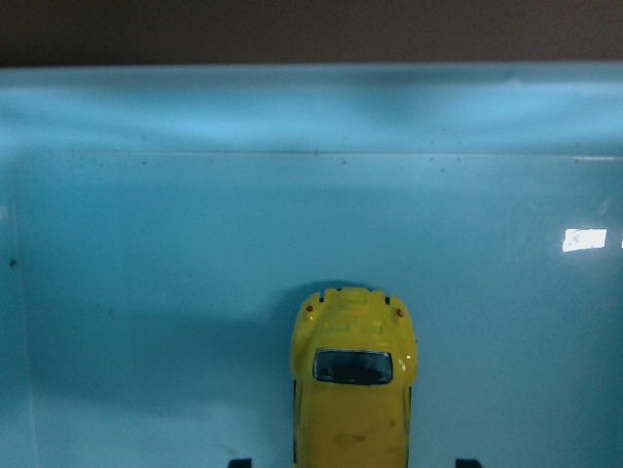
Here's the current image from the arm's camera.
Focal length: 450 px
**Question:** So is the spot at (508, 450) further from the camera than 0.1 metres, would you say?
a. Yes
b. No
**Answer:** a. Yes

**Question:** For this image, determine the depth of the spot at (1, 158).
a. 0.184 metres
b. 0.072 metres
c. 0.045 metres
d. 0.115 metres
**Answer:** a. 0.184 metres

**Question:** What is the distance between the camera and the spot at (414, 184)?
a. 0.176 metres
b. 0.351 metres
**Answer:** a. 0.176 metres

